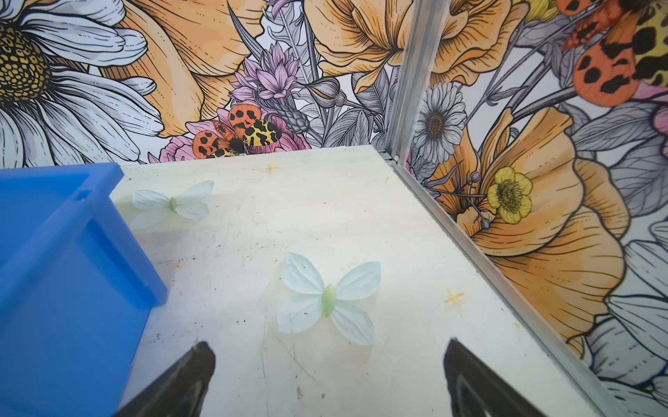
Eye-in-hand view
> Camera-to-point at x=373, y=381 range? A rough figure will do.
7 inches.
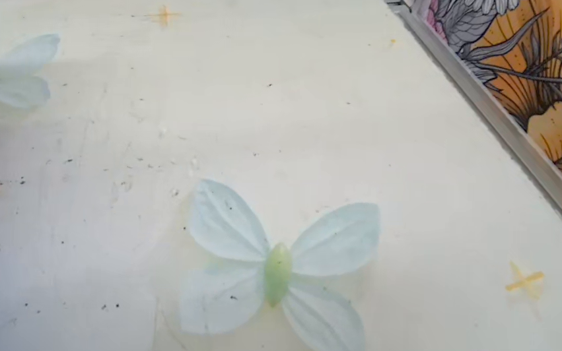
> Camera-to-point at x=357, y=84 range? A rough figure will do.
13 inches.
